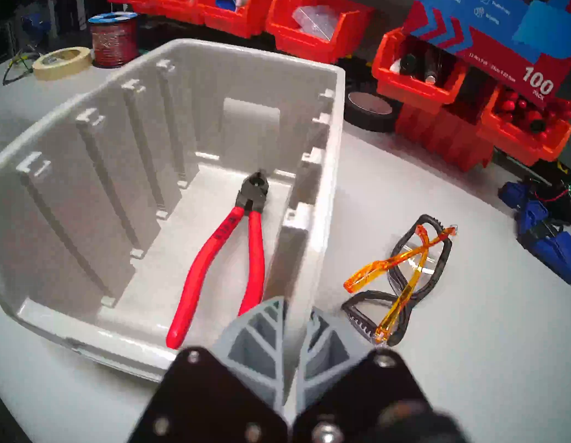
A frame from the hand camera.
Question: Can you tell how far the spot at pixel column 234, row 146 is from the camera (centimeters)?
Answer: 27.2 cm

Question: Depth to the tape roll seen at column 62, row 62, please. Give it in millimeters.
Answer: 426 mm

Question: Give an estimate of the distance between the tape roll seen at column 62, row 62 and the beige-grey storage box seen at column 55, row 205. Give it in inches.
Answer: 20.6 in

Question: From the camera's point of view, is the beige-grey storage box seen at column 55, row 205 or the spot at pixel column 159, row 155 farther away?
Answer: The spot at pixel column 159, row 155

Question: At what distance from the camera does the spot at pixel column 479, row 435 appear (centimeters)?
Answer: 15.8 cm

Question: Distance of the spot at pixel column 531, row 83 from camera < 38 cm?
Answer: Yep

